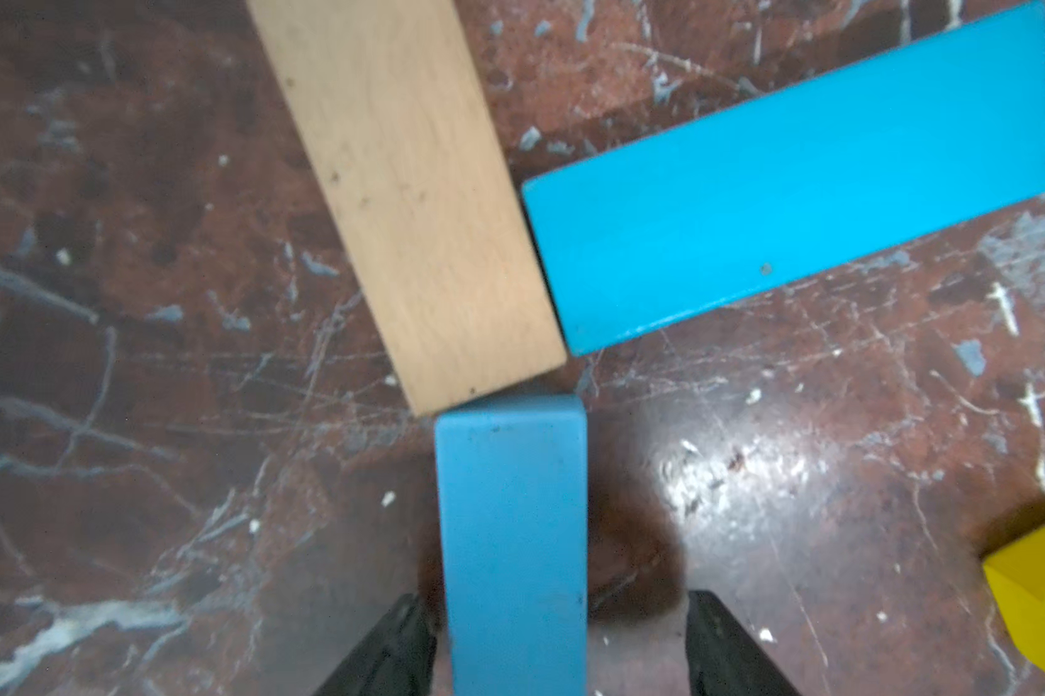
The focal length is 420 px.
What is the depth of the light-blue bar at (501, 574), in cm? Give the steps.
True span ≈ 2.9 cm
Edges: (443, 574), (587, 574)
Span in the image = 587 - 443 = 144 px
Distance = focal length * true span / span in the image = 420 * 2.9 / 144 = 8.5 cm
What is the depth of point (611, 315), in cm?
7.6
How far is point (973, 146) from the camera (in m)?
0.07
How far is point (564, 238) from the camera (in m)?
0.07
